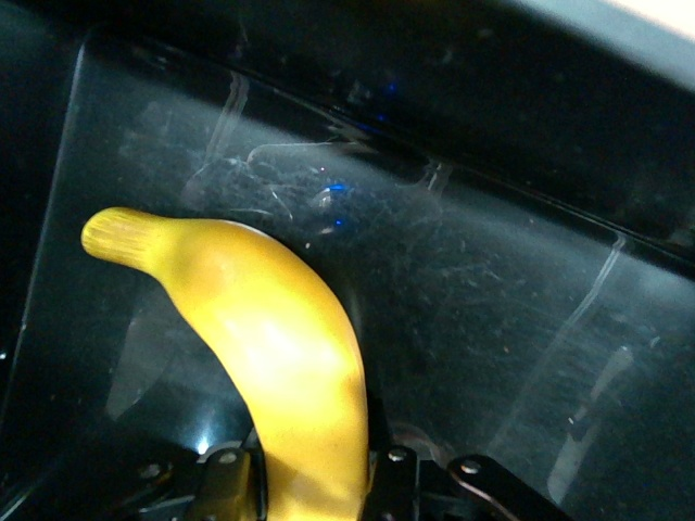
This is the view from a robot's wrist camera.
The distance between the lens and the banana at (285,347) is 4.5 in.
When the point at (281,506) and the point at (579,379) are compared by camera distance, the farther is the point at (579,379).
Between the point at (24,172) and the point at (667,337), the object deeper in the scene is the point at (667,337).
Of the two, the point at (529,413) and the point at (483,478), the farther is the point at (529,413).
